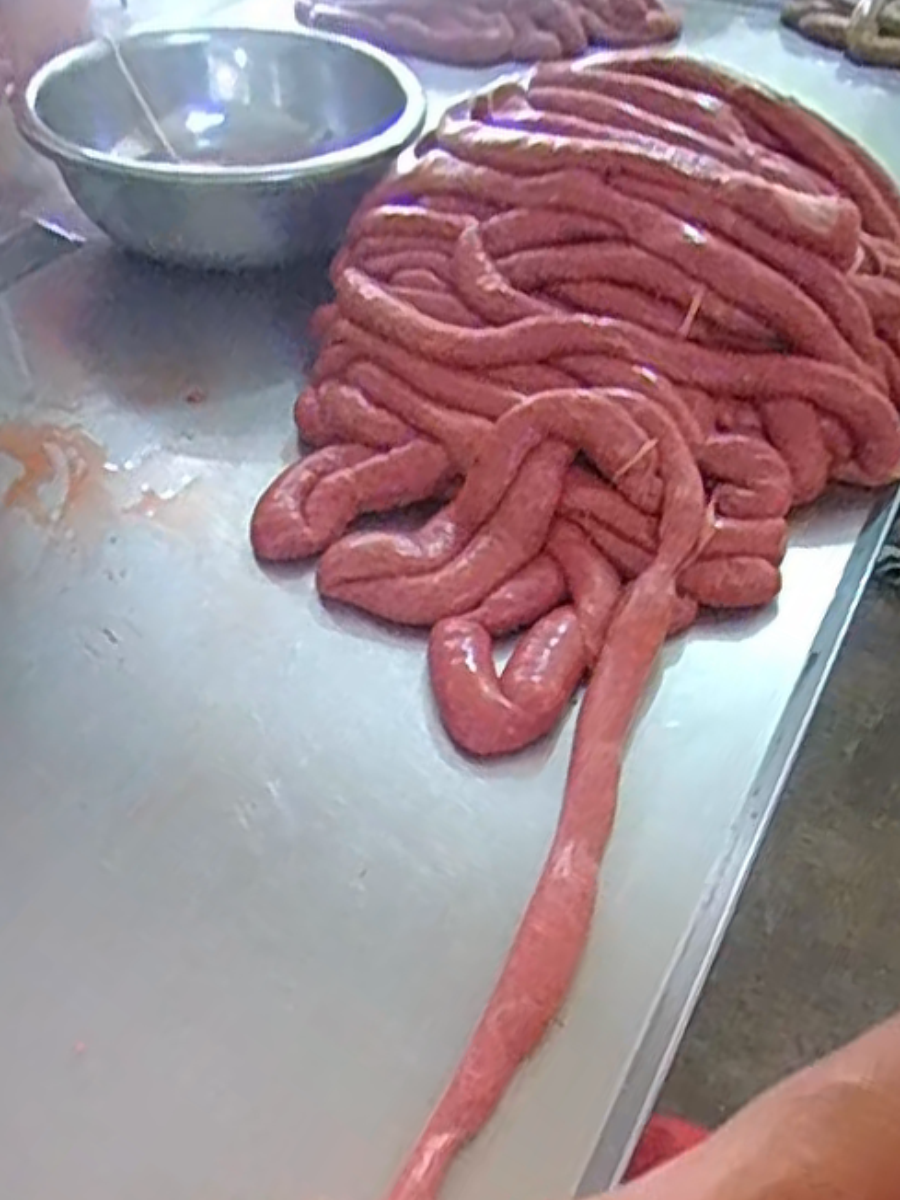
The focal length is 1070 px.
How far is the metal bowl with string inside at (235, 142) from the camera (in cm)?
94.5
